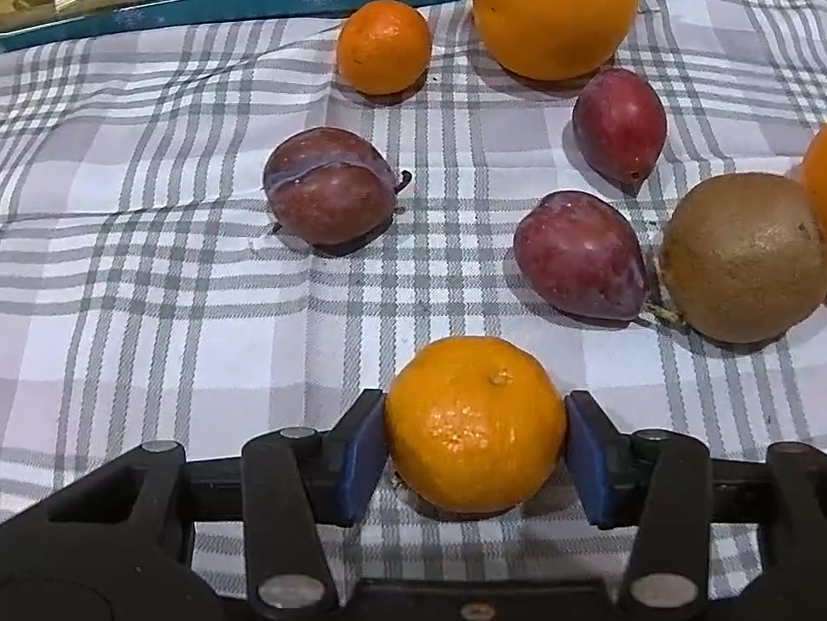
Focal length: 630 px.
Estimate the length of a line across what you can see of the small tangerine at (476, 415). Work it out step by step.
True size ≈ 4.2 cm
Endpoints: (476, 336), (476, 515)
Apparent size = 515 - 336 = 179 px
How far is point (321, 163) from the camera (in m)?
0.193
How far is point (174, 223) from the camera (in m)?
0.210
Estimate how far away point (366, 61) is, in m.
0.236
